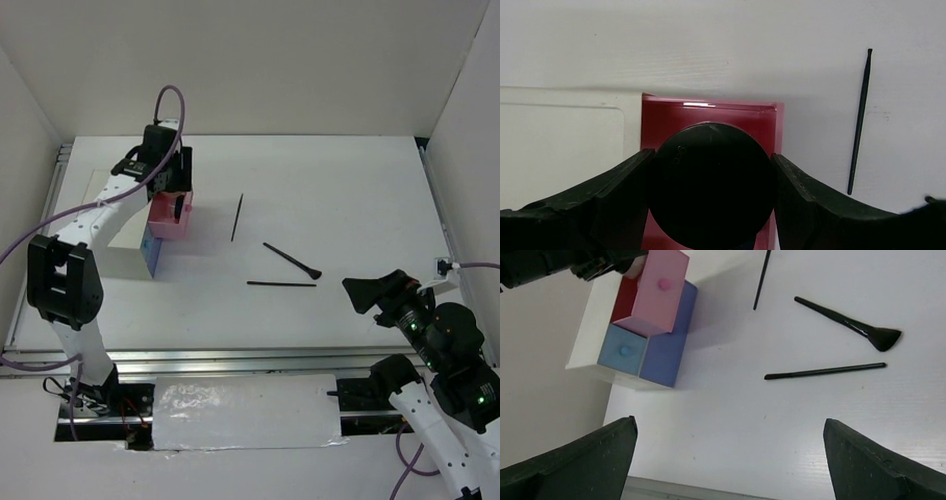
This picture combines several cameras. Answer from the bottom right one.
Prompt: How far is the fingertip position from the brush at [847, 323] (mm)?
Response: 313 millimeters.

